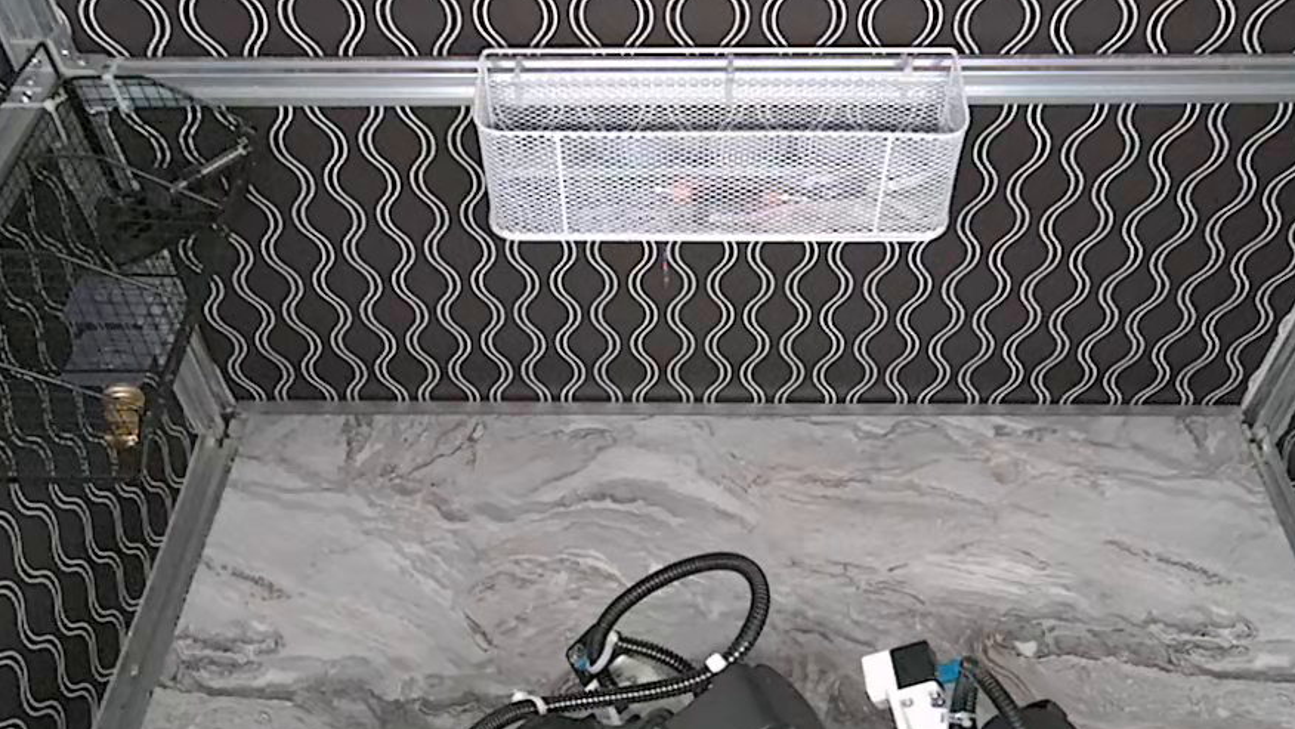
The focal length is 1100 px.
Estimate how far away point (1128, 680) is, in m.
1.015
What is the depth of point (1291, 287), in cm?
112.9
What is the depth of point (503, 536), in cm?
111.2
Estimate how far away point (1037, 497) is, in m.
1.153
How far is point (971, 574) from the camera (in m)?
1.085
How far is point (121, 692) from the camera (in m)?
1.060
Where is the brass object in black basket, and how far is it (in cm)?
(123, 398), 82.8 cm
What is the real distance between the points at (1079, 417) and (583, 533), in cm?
57.1
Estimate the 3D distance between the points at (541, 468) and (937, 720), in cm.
59.7
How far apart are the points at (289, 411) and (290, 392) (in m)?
0.023
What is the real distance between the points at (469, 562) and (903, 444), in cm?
47.8
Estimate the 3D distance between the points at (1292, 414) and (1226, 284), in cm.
19.8
